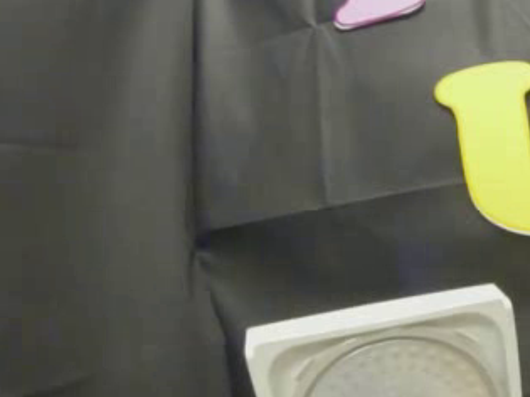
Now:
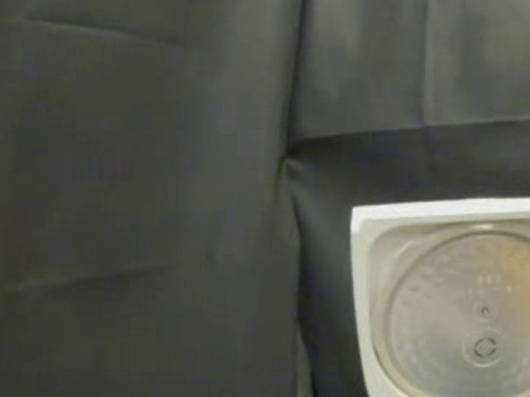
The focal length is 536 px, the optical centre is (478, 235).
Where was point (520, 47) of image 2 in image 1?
[416, 110]
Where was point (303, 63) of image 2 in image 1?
[201, 146]
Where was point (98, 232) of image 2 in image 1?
[24, 351]
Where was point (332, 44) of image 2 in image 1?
[226, 124]
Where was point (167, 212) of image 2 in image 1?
[87, 321]
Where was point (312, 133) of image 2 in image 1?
[218, 223]
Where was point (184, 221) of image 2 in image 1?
[105, 327]
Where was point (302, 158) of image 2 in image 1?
[212, 250]
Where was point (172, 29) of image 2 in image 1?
[63, 130]
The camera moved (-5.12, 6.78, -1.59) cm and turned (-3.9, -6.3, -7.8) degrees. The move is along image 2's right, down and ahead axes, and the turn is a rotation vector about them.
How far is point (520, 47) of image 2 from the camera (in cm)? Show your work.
Same point in image 1: (416, 110)
Lens distortion: too large to triangulate
Estimated depth ≈ 90.7 cm
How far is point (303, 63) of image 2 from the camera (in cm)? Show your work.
Same point in image 1: (201, 146)
Lens distortion: too large to triangulate
Estimated depth ≈ 101.2 cm
